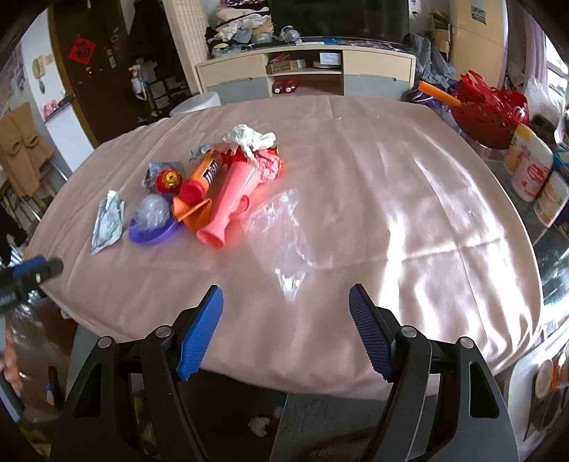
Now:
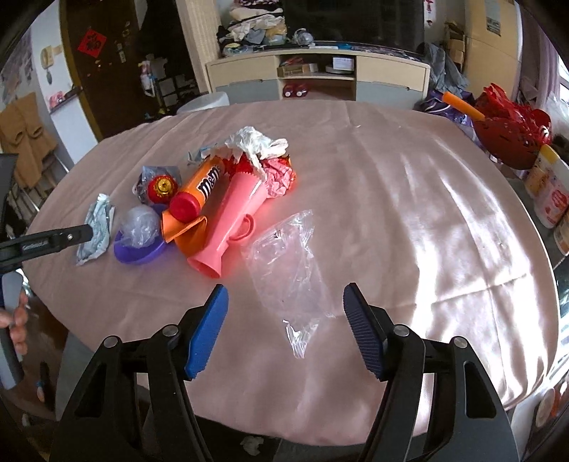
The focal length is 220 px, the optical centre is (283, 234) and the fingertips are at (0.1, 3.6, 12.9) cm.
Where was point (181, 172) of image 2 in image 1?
[185, 166]
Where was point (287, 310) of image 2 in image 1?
[279, 264]
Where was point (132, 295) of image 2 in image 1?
[147, 271]
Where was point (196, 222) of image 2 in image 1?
[203, 203]
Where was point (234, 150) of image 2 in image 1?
[230, 144]
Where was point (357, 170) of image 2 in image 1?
[337, 156]
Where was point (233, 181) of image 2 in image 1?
[231, 170]
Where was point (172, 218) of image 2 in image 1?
[181, 201]
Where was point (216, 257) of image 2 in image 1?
[220, 229]
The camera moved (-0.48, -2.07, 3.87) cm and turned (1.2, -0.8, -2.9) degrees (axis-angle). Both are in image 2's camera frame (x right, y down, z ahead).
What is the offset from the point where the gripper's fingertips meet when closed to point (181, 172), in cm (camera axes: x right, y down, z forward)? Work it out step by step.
Same point in image 1: (185, 166)
Lens distortion: too large to triangulate
Estimated depth ≈ 26.7 cm
Right of the camera ≈ -13.9 cm
Down from the camera ≈ -8.3 cm
Offset = (right, down, depth) - fingertips = (-13.9, -8.3, 26.7) - (0.1, 3.6, 12.9) = (-14.0, -11.9, 13.8) cm
Between the fingers? no
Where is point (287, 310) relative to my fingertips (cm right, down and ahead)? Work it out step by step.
Same point in image 1: (279, 264)
Lens distortion: too large to triangulate
Estimated depth ≈ 14.1 cm
Right of the camera ≈ 0.2 cm
Down from the camera ≈ 5.1 cm
Offset = (right, down, depth) - fingertips = (0.2, 5.1, 14.1) - (0.1, 3.6, 12.9) = (0.1, 1.5, 1.2) cm
Between the fingers? maybe
